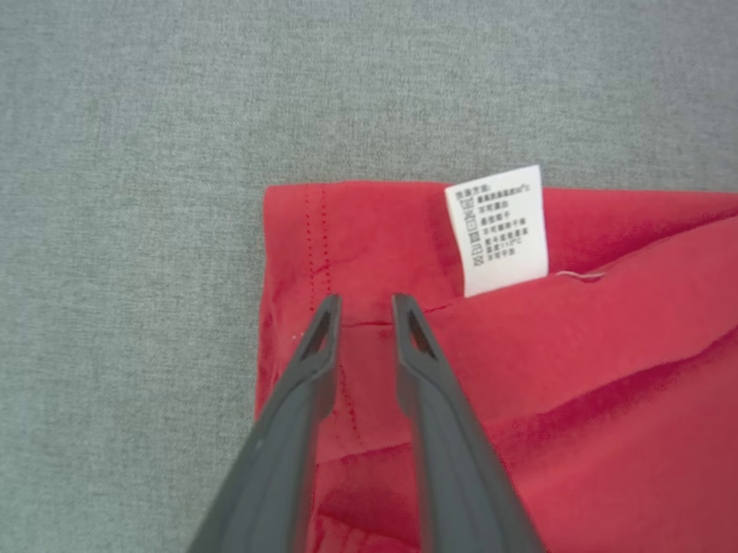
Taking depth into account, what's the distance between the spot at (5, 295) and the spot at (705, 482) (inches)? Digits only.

9.0

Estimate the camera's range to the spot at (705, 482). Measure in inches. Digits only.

4.4

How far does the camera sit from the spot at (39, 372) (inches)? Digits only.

4.6

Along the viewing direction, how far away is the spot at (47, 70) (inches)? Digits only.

5.0

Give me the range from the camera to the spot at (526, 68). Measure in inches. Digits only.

5.0

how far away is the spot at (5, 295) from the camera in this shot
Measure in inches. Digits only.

4.6

